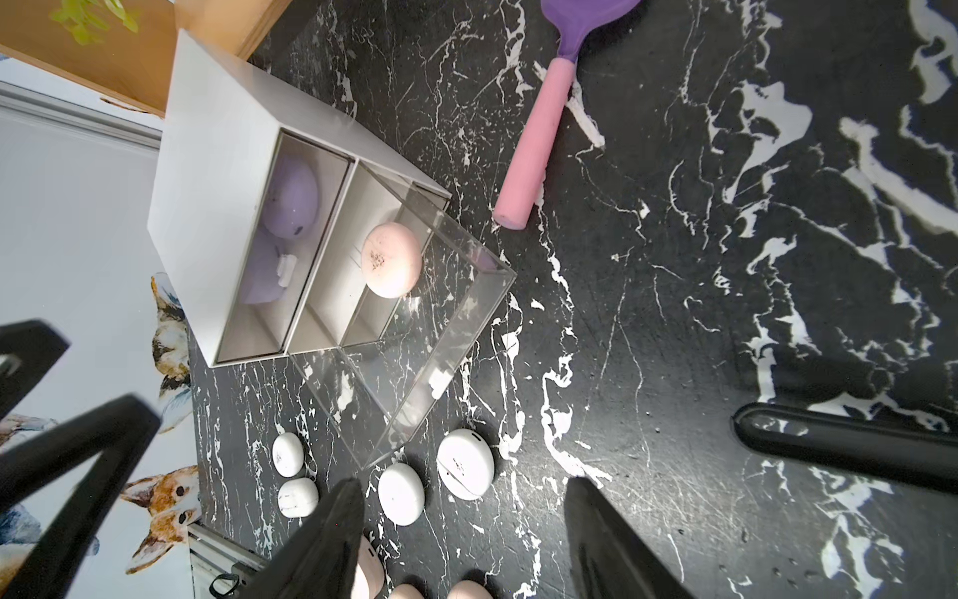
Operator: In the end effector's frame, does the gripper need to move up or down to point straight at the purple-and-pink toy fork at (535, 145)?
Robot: Up.
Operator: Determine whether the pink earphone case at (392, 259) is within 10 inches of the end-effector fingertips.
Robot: Yes.
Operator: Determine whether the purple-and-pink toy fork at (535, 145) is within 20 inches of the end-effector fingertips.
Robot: Yes.
